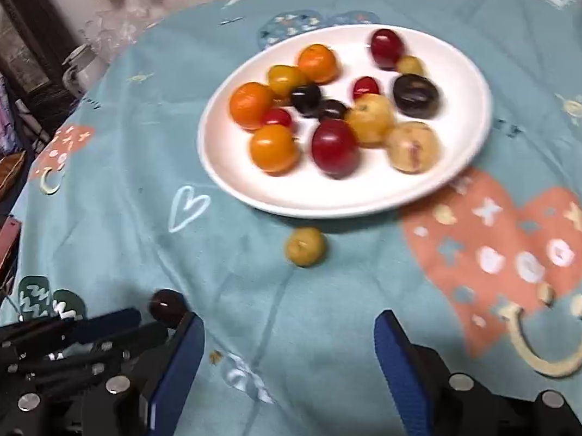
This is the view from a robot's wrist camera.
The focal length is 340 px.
Edge to edge, the red fruit located at x=333, y=141 spans three centimetres.
Measured point to point, the white oval plate located at x=303, y=193 and the red fruit located at x=333, y=141 are five centimetres apart.
